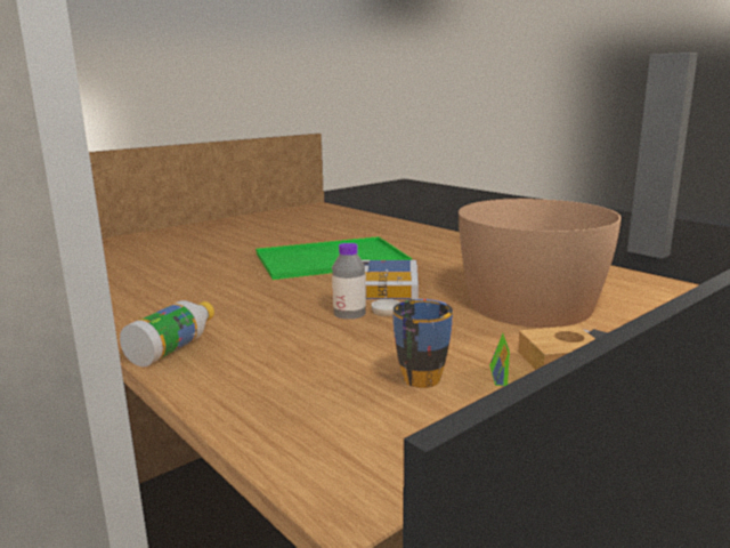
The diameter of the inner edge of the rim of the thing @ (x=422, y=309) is 0.067 metres.
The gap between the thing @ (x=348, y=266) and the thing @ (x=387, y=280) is 0.043 metres.
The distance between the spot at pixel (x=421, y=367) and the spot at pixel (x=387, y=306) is 0.298 metres.
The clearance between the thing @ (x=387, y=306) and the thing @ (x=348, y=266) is 0.010 metres.
